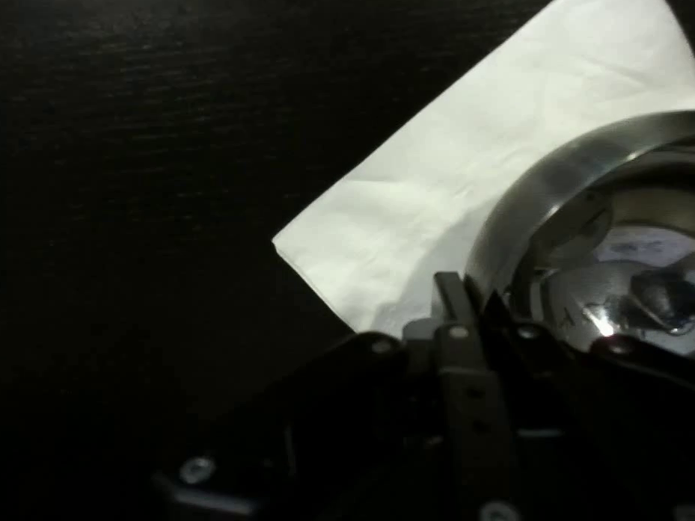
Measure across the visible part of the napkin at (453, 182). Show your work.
Actual size ≈ 17.2 cm
Edges: (309, 284), (678, 25)
Size in the image = √((678 - 309)² + (284 - 25)²) = 451 px
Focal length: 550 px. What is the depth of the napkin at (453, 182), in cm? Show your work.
Depth = focal length × actual size / size in the image = 550 × 17.2 / 451 = 21.0 cm
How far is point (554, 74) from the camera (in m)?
0.206
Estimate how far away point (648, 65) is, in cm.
20.4
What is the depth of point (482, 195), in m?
0.220
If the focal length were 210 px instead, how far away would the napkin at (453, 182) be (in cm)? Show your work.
Depth = focal length × actual size / size in the image = 210 × 17.2 / 451 = 8.0 cm
